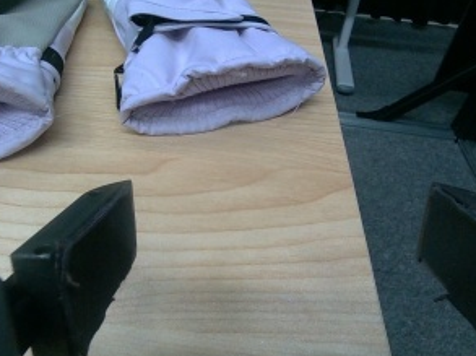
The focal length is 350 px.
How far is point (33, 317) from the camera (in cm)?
6.3
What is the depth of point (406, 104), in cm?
119.2
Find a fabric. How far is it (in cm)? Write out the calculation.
Location: (216, 73)
Edge pixels: (125, 62), (319, 62)
Span in the image = 319 - 125 = 194 px
Physical span ≈ 10.7 cm
Distance from the camera = focal length · physical span / span in the image = 350 · 10.7 / 194 = 19.3 cm
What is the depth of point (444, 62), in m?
1.194
